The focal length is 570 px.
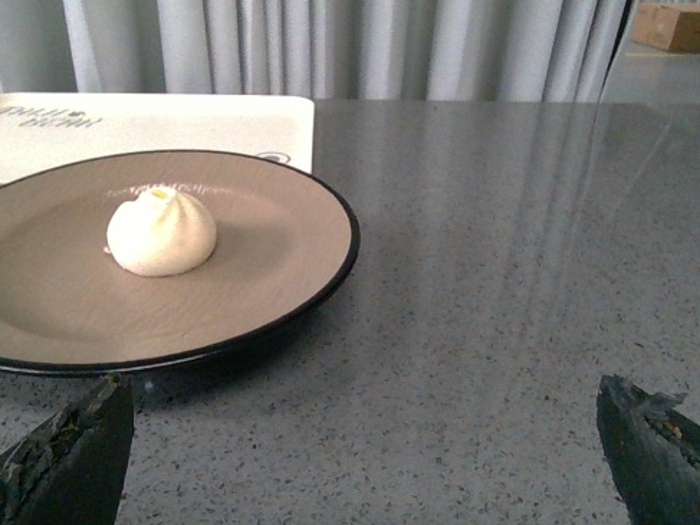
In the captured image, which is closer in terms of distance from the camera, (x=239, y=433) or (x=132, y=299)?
(x=239, y=433)

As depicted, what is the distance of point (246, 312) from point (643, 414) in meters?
0.186

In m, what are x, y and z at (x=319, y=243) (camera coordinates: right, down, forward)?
(-0.016, -0.010, 0.298)

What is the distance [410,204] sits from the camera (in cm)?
45.0

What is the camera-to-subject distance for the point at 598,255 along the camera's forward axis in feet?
1.282

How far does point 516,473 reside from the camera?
0.755 ft

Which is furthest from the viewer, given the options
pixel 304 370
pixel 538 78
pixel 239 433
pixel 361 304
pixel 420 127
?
pixel 538 78

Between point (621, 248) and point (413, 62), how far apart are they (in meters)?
0.426

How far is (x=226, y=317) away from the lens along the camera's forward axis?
0.254 m

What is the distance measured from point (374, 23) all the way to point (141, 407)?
1.904 ft

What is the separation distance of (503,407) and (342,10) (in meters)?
0.563

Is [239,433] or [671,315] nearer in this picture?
[239,433]

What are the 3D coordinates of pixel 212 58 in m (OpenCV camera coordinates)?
(-0.169, -0.250, 0.688)

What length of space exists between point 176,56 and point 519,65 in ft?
1.402

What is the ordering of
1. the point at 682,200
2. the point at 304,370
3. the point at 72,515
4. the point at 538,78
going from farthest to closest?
1. the point at 538,78
2. the point at 682,200
3. the point at 304,370
4. the point at 72,515

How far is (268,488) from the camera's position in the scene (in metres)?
0.215

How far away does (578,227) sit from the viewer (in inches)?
16.79

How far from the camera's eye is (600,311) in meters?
0.333

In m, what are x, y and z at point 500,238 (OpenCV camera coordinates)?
(0.104, -0.017, 0.408)

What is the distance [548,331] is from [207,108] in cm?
46.8

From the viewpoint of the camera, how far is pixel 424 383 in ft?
0.892

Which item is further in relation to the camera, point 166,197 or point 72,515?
point 166,197

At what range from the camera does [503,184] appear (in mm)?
493
